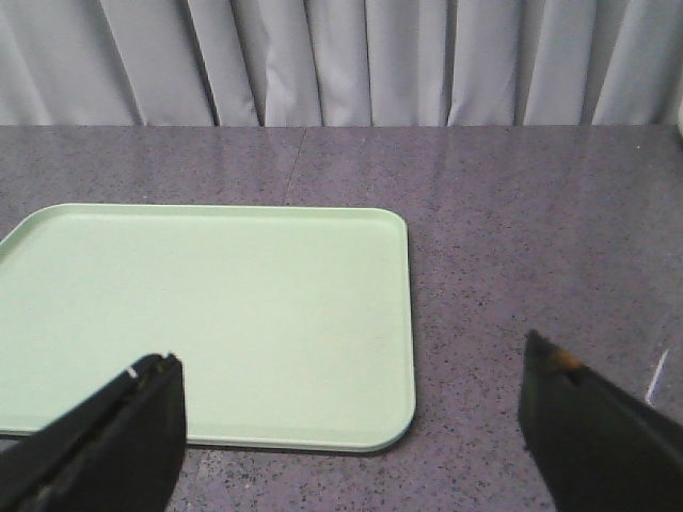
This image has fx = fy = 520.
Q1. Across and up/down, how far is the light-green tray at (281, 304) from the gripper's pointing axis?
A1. To center the light-green tray at (281, 304) on the tool axis, the gripper moves 2.0 inches to the left and 4.8 inches down.

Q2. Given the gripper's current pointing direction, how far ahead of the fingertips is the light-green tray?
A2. The forward distance from the fingertips along the gripper's pointing direction to the light-green tray is 11.0 inches.

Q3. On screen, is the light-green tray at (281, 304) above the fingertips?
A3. Yes.

